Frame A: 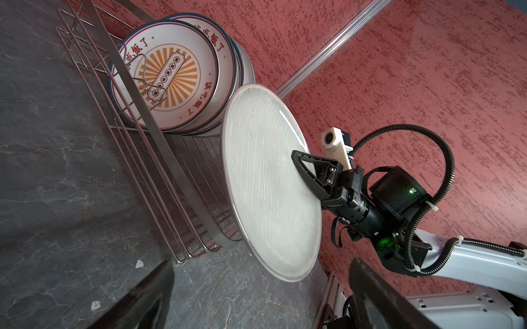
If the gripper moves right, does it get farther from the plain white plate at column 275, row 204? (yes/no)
No
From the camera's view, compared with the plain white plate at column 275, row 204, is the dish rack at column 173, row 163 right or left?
Left
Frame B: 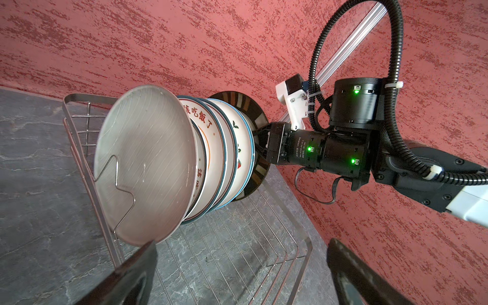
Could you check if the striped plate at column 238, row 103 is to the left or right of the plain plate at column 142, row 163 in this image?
Right
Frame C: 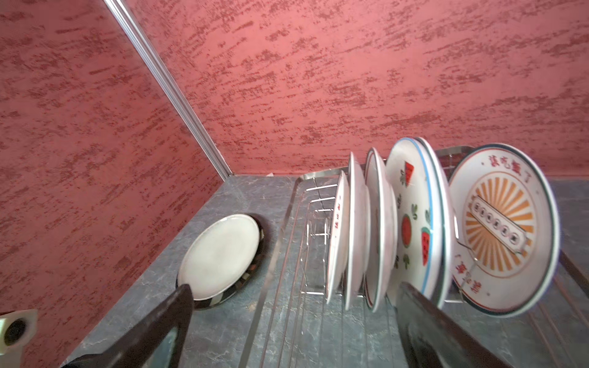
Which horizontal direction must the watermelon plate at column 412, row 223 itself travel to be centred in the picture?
Left
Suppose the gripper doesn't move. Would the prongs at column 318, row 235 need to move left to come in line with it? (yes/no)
Yes
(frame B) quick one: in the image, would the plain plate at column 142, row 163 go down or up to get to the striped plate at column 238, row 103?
Up
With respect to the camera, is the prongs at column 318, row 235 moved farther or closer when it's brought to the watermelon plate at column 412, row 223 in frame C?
Closer
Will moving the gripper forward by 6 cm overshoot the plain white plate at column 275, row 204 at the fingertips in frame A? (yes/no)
No
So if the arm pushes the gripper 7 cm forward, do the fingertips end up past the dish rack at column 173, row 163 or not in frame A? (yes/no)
No
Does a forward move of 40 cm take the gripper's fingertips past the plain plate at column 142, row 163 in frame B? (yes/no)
Yes
